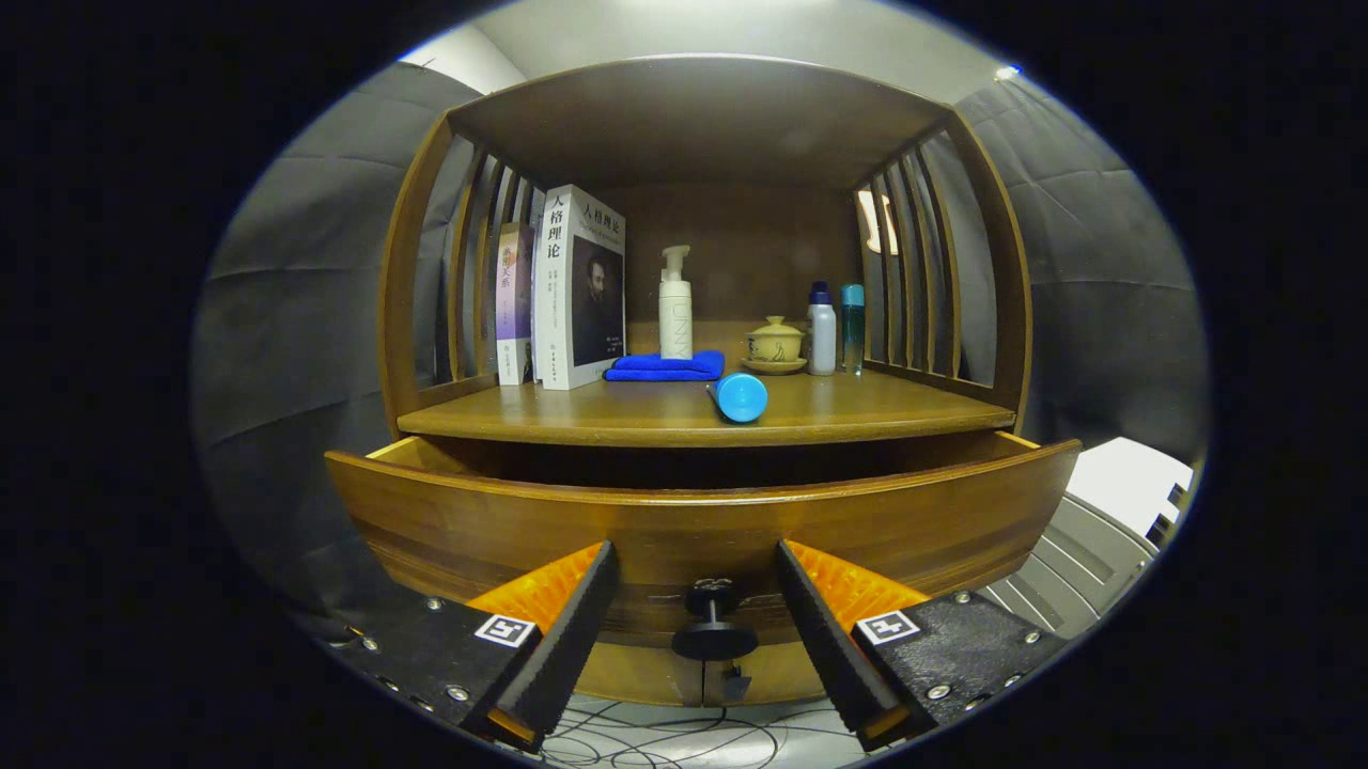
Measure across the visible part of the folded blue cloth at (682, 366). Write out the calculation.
Actual size: about 13.3 cm
Edge pixels: (613, 366), (724, 366)
Apparent size = 724 - 613 = 111 px
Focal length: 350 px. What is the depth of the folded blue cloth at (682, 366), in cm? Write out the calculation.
Depth = focal length * actual size / apparent size = 350 * 13.3 / 111 = 41.9 cm
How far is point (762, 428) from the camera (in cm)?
21.5
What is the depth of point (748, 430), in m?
0.214
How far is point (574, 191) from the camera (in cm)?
32.1
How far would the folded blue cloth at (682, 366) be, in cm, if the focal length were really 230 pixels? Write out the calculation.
Depth = focal length * actual size / apparent size = 230 * 13.3 / 111 = 27.6 cm
